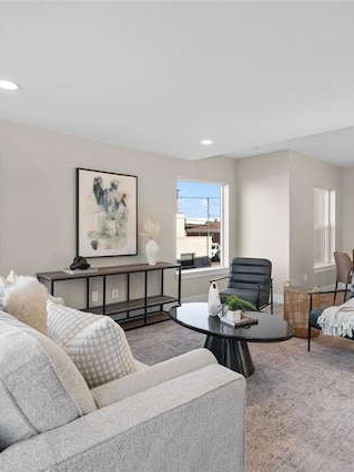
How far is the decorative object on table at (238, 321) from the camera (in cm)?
273.0
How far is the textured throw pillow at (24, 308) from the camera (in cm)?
194.6
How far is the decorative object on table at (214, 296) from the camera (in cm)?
299.8
